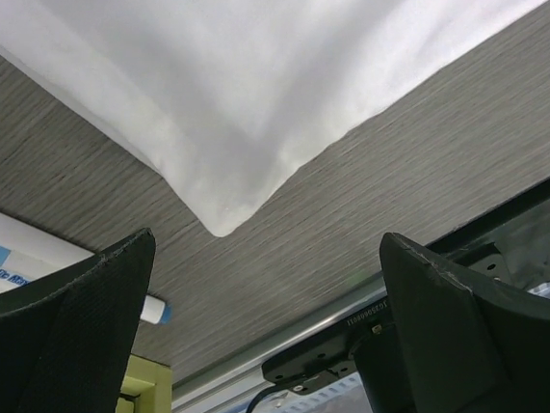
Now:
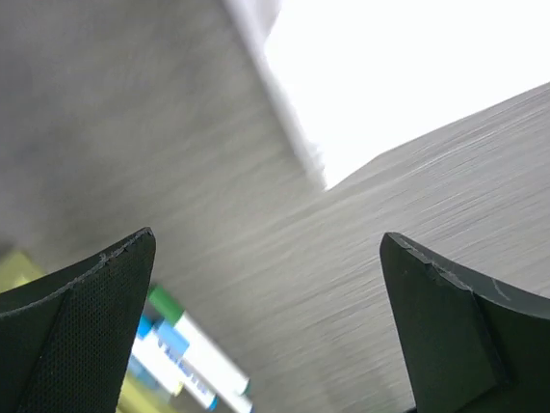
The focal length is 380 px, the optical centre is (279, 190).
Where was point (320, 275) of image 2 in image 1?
[193, 79]
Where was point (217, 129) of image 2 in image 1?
out of view
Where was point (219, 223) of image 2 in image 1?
out of view
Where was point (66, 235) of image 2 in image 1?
out of view
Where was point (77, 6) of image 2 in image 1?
out of view
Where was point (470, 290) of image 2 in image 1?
on the gripper
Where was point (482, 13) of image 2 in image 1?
out of view
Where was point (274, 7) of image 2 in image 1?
out of view
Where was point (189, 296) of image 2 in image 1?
out of view
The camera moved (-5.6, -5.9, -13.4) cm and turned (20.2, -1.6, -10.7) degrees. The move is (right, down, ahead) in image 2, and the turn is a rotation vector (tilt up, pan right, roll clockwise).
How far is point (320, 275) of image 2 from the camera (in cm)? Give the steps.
Same point in image 1: (193, 79)
Lens distortion: small
Corrected for the turn = (193, 79) rotated by (-20.2, 1.6, 10.7) degrees = (216, 203)
Shift in x = 216 - 320 = -104 px
Pixels from centre = 216 - 279 = -63 px
Depth = (focal length * move right - pixels from centre * move ahead) / shift = (380 * (-5.6) - (-63) * (-13.4)) / (-104) = (-2128 - 844.2) / (-104) = -2972.2 / (-104) = 28.6 cm
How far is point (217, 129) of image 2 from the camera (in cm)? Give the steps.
Same point in image 1: out of view, so can't triangulate
Depth by eye ~ 24.2 cm
